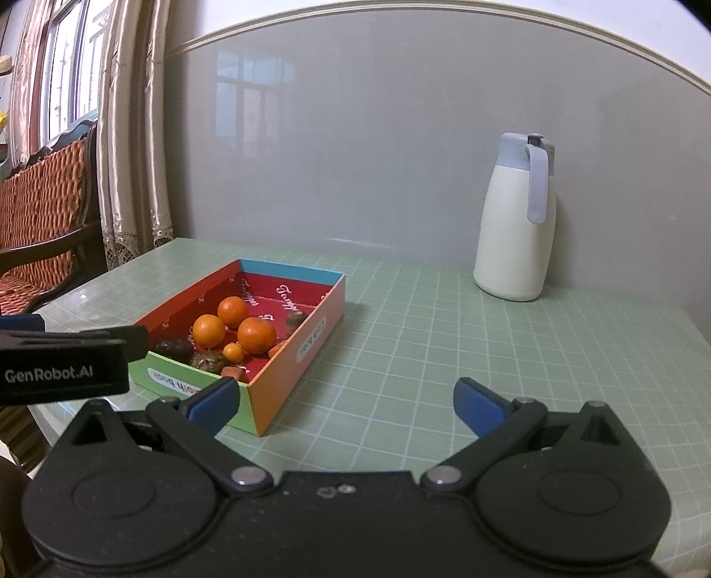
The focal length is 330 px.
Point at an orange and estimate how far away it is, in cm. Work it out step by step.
Location: (255, 334)
Edges: (238, 329), (275, 342)
Size in pixels = √((275 - 238)² + (342 - 329)²) = 39 px
Physical size ≈ 4.3 cm
Distance from the camera = focal length × physical size / size in pixels = 330 × 4.3 / 39 = 36.4 cm
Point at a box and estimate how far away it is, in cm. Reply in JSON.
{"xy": [275, 290], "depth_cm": 47.0}
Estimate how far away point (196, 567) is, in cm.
3.2
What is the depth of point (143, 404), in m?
0.266
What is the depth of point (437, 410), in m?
0.292
